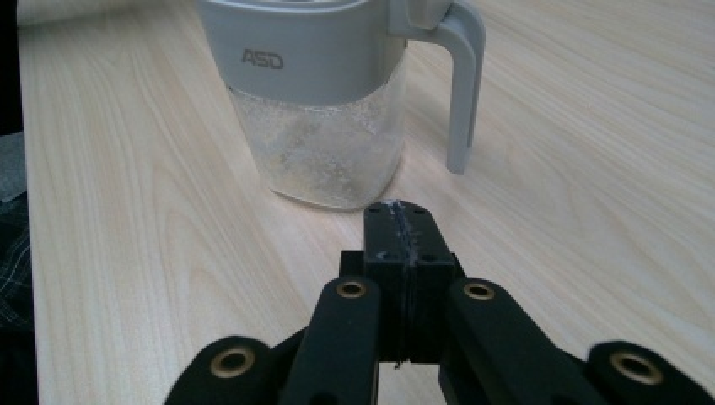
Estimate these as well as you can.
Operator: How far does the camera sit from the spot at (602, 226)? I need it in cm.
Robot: The depth is 18 cm.
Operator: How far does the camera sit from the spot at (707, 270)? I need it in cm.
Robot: The depth is 16 cm.
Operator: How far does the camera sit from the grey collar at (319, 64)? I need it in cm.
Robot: The depth is 12 cm.
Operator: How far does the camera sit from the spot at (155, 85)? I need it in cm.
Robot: The depth is 27 cm.
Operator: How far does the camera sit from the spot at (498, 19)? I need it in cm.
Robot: The depth is 31 cm.
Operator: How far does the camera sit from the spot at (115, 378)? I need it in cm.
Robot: The depth is 15 cm.
